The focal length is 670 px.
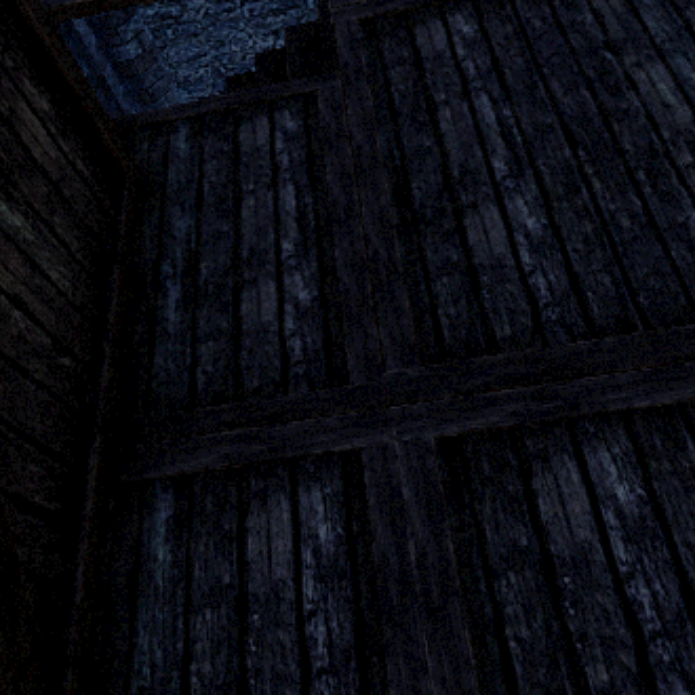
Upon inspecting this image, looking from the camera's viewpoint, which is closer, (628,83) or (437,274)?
(437,274)

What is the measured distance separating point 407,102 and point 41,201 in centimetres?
222

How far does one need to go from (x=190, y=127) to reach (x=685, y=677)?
3705 millimetres

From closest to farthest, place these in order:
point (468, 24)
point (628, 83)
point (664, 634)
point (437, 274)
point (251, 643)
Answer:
point (664, 634), point (251, 643), point (437, 274), point (628, 83), point (468, 24)

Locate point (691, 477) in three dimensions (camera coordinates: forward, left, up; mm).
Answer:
(2765, -1330, -476)

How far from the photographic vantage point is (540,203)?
11.4 feet

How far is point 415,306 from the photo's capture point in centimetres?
331

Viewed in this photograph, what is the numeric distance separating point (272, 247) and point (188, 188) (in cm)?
74

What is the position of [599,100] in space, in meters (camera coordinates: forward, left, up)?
(3.74, -1.43, 1.43)

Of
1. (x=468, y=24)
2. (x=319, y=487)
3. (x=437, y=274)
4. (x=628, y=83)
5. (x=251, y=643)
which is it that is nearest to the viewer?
(x=251, y=643)

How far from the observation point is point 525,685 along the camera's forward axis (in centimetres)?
255

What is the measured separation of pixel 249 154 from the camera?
3.96m

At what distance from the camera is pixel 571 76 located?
385 centimetres

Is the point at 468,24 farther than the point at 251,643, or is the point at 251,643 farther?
the point at 468,24

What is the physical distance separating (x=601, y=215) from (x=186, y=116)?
2.60 metres

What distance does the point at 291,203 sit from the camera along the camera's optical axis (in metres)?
3.74

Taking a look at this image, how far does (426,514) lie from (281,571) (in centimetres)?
62

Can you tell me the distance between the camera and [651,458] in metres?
2.82

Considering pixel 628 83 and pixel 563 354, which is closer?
pixel 563 354

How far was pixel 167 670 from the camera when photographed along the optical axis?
9.00ft

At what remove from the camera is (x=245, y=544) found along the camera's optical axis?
115 inches

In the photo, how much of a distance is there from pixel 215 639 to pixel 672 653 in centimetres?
164

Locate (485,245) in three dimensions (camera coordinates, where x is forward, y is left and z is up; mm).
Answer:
(3409, -695, 540)
